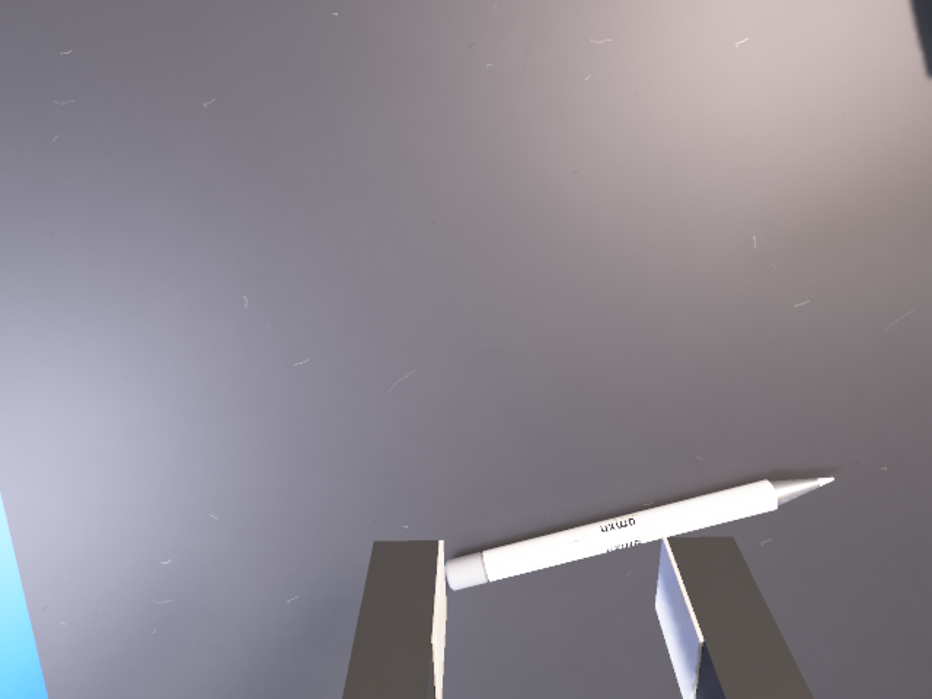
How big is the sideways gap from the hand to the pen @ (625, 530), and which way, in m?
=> 0.035 m to the right
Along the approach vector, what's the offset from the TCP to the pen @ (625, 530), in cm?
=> 9.7 cm
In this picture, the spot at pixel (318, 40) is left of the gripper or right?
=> left
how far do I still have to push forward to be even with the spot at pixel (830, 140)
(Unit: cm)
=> 13.9 cm
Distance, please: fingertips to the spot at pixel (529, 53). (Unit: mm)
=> 158 mm
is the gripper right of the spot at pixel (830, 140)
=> no
